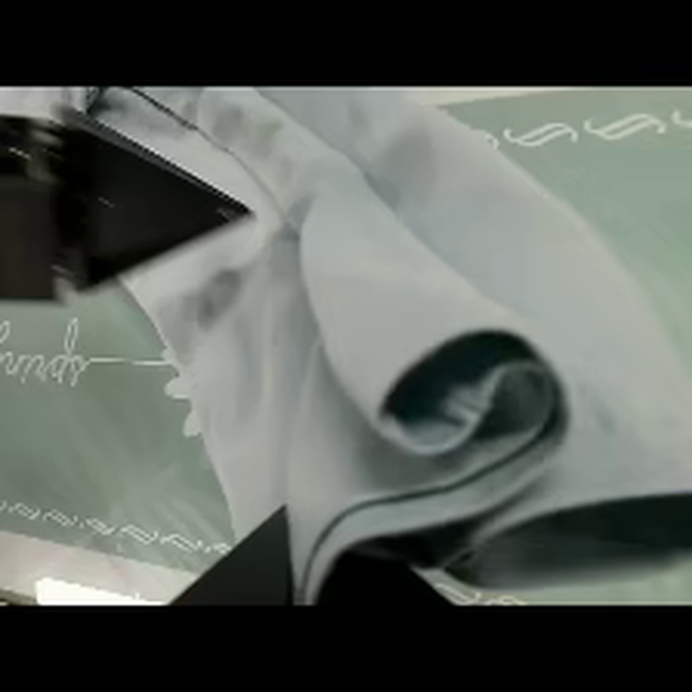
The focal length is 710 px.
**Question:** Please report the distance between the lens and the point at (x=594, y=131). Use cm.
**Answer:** Approx. 34 centimeters.

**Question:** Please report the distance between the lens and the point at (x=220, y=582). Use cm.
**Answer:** Approx. 14 centimeters.

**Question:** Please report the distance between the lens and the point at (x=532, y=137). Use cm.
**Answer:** Approx. 35 centimeters.

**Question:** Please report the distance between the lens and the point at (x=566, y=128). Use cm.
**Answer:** Approx. 34 centimeters.

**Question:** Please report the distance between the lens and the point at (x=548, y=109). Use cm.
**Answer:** Approx. 34 centimeters.

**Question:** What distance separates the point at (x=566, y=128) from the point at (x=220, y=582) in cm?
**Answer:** Approx. 30 centimeters.

